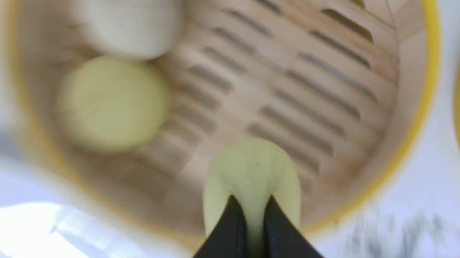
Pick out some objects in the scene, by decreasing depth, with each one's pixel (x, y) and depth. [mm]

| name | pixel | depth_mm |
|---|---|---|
| white dough ball | [143, 29] | 198 |
| round bamboo steamer basket | [345, 87] | 193 |

